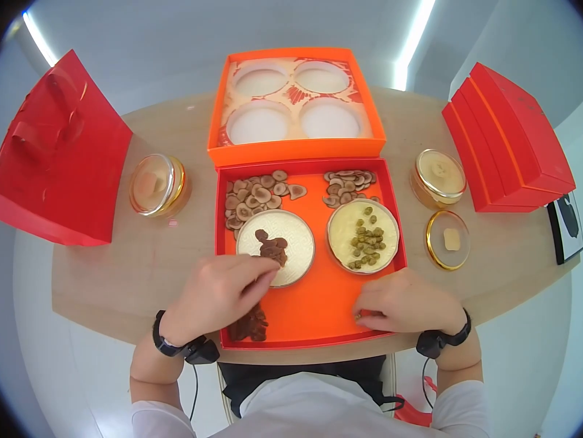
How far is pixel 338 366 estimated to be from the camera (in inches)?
16.58

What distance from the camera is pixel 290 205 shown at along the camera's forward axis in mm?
382

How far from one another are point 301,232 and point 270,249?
5.3 centimetres

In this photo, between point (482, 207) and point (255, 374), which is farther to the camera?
point (255, 374)

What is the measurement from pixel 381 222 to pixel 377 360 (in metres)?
0.39

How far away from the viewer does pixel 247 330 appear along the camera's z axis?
1.055ft

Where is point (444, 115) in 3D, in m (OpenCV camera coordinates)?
(0.406, -0.280, 0.451)

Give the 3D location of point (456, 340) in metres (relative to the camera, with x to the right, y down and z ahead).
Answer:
(0.239, 0.178, 0.226)

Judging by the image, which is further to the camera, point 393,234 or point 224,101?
point 224,101

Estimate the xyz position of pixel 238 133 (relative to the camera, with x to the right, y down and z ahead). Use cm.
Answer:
(-10.0, -15.8, 39.1)

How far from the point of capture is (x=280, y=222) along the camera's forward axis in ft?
1.12

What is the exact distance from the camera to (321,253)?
36.4 centimetres

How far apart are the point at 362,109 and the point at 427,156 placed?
158 millimetres

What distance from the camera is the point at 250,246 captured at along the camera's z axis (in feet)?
1.09

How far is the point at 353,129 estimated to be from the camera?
15.11 inches

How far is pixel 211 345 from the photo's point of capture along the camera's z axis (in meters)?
0.26

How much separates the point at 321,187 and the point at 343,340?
0.26 metres

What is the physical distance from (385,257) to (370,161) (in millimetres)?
170

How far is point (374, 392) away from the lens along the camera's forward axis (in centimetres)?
42.6

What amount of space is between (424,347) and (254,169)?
39.3cm
